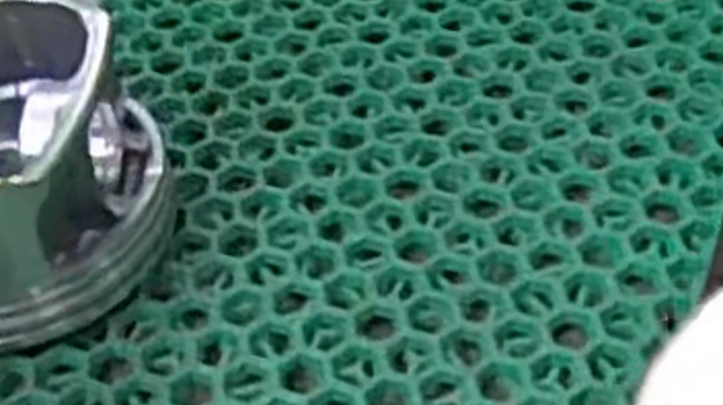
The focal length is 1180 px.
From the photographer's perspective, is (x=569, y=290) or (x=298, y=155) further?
(x=298, y=155)

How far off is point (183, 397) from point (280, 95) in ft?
0.314

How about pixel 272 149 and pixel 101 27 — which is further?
pixel 272 149

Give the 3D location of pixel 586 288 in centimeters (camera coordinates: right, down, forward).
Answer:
(5.1, 2.0, 26.7)

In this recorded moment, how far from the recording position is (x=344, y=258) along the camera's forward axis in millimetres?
281

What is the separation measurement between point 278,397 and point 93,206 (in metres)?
0.060

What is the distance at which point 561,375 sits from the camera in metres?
0.254

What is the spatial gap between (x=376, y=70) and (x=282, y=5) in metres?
0.043

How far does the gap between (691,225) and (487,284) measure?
0.167ft

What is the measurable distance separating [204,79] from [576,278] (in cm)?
12.3

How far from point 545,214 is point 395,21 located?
0.086m

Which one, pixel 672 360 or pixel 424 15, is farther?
pixel 424 15

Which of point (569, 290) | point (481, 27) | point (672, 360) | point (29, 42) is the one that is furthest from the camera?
point (481, 27)

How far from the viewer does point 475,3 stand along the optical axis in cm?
33.8

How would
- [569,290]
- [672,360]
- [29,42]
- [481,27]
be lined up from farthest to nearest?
[481,27], [29,42], [569,290], [672,360]

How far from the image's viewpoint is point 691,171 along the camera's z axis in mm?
286

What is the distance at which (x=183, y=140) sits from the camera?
12.36 inches

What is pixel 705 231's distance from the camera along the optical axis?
274 millimetres

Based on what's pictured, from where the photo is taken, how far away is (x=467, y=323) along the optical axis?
26.2 cm

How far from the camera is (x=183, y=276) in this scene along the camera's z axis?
28.2 centimetres

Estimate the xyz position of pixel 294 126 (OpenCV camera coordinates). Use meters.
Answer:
(-0.018, -0.020, 0.313)

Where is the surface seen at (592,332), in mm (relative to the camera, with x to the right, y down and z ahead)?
(51, 28, 258)

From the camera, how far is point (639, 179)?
0.936ft
